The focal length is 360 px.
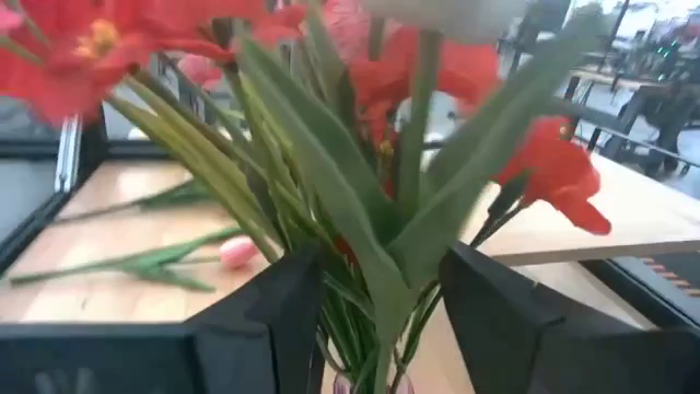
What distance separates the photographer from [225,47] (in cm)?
8.7

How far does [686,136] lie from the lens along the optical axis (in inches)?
101.06

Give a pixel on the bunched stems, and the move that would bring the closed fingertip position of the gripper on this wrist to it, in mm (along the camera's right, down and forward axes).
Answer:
(395, 263), offset (2, 1, -11)

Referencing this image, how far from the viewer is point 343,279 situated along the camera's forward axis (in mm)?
111

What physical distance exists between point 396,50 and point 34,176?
67.7 centimetres

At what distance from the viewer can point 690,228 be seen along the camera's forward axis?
0.305 meters

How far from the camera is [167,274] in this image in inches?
15.20

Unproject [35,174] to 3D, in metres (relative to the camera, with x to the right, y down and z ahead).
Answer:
(-0.490, -0.031, 0.547)

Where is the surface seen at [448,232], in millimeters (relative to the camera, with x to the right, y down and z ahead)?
(26, 10, 93)

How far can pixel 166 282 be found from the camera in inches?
14.93

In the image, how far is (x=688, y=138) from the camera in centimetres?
256.2

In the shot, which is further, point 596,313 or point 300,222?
point 300,222

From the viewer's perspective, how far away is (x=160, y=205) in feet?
1.691

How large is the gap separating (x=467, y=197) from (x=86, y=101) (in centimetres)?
9.6

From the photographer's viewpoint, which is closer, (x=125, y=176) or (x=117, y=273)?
(x=117, y=273)

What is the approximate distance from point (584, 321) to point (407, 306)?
2.18 inches

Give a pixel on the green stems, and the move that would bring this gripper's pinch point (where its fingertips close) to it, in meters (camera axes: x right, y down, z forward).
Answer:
(376, 236), offset (-0.003, -0.007, -0.013)
